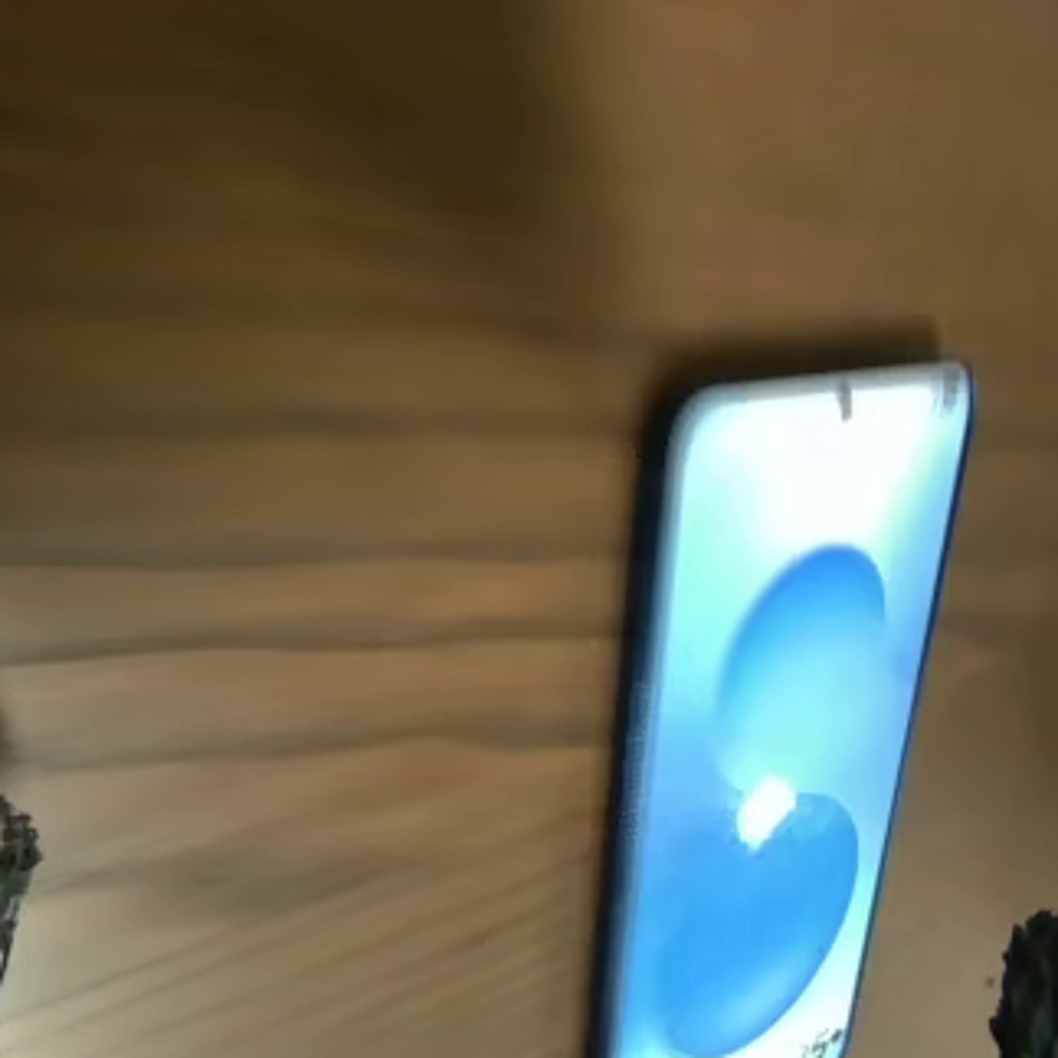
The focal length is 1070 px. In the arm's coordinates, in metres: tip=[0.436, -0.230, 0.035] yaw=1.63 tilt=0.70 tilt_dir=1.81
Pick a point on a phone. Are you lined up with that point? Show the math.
Phone: pixel (800, 463)
Where the gripper would land if lowered straight down: (248, 775)
Error right in the picture ≈ 0.091 m
Error up in the picture ≈ 0.028 m
Picture right, in the arm's axes = (cos(yaw), sin(yaw)) = (cos(1.63), sin(1.63)) = (-0.059, 0.998)
Picture up, in the arm's axes = (-sin(yaw), cos(yaw)) = (-0.998, -0.059)
Move = error right × picture right + error up × picture up = 0.091 × (-0.059, 0.998) + 0.028 × (-0.998, -0.059) = (-0.033, 0.089) m
Target = tip + move = (0.436, -0.230) + (-0.033, 0.089) = (0.403, -0.141) m
Length of the move = √((-0.033)² + 0.089²) = 0.095 m
Lined up (within 0.02 m)? 0.095 ≥ 0.02, so no
